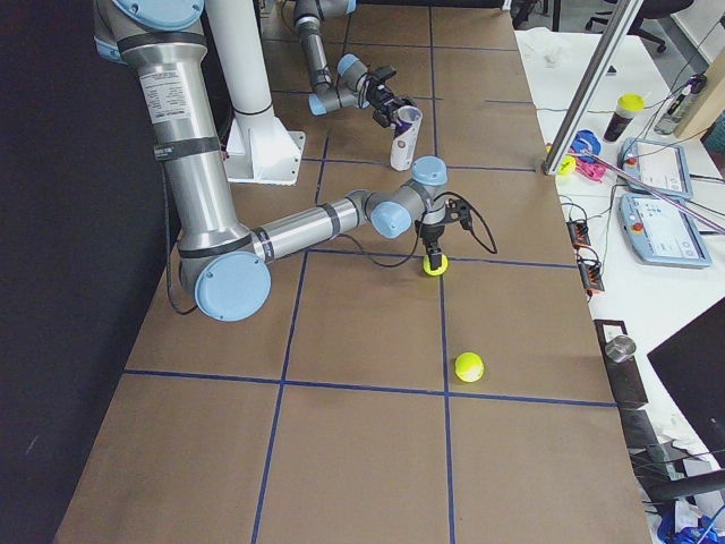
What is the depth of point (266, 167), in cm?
142.2
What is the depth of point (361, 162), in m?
1.481
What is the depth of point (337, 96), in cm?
145.3
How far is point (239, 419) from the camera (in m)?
0.975
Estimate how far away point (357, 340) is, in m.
1.089
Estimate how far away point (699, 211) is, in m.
1.484
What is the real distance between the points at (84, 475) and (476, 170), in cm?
138.3
